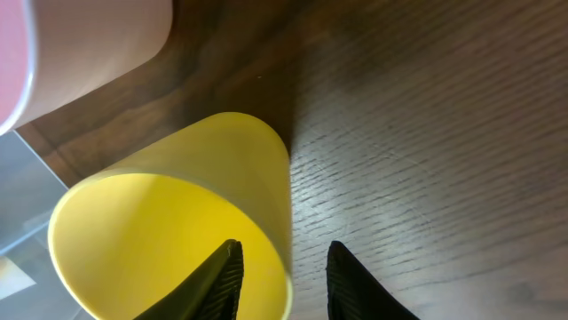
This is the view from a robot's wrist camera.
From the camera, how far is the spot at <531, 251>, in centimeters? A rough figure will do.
Roughly 16 centimeters.
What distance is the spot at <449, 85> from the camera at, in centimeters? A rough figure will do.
Roughly 13 centimeters.
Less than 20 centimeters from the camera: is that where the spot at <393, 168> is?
Yes.
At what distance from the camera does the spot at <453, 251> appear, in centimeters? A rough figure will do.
Roughly 17 centimeters.
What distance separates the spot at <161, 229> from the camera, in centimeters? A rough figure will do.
Roughly 13 centimeters.
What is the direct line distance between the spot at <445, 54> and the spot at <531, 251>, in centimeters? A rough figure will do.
Roughly 12 centimeters.
